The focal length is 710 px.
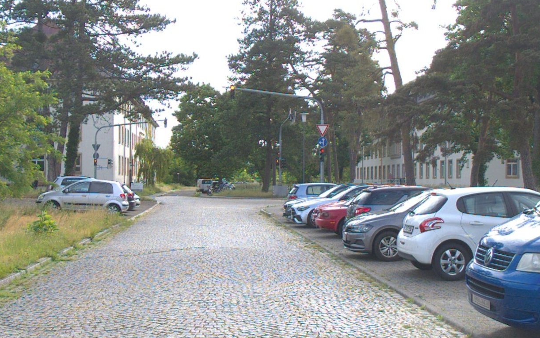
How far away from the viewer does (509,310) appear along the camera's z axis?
7.03m

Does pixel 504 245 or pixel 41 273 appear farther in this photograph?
pixel 41 273

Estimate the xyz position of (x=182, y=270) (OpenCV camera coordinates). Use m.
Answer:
(-1.51, 1.66, 12.13)

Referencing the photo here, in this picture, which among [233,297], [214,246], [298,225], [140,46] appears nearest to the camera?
[233,297]

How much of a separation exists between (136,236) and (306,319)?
1235cm

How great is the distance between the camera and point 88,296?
950cm

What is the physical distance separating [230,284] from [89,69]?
1679 inches

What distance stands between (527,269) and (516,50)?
2526 centimetres

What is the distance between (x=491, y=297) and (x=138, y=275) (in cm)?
617

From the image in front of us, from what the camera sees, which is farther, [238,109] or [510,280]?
[238,109]

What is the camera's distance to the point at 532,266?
22.8 feet

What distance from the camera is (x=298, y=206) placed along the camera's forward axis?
25.3 meters

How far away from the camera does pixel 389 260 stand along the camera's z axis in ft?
48.9

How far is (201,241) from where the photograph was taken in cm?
1810

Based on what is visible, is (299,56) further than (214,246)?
Yes

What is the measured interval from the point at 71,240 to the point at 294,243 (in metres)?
5.77

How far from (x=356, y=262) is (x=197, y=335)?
7.89m

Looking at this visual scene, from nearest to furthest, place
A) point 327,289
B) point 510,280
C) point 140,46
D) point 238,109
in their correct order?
point 510,280 → point 327,289 → point 140,46 → point 238,109

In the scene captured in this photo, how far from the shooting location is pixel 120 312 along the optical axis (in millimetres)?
8260

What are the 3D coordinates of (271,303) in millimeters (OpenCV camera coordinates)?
(22, 1619, 8985)

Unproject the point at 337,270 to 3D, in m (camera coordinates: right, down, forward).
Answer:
(1.22, 1.77, 13.01)

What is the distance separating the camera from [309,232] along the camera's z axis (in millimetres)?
22704

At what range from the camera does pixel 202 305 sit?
8.61 meters
